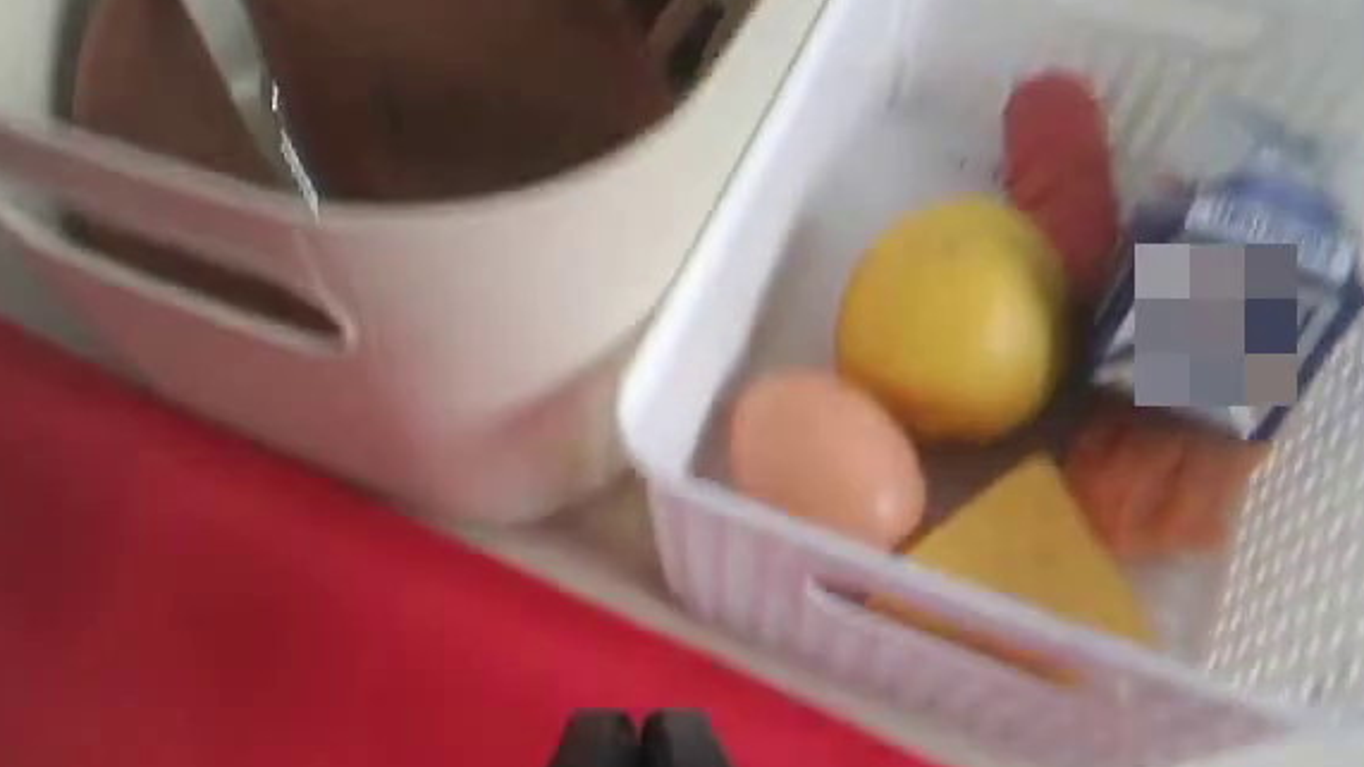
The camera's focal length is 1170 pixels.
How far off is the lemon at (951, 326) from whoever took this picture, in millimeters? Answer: 271 mm from the camera.
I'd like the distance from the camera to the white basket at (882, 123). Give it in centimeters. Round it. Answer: I'd say 37 cm.
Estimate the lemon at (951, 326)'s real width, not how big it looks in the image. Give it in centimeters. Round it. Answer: That'd be about 5 cm.
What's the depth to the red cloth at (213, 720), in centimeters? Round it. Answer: The camera is 27 cm from the red cloth at (213, 720).
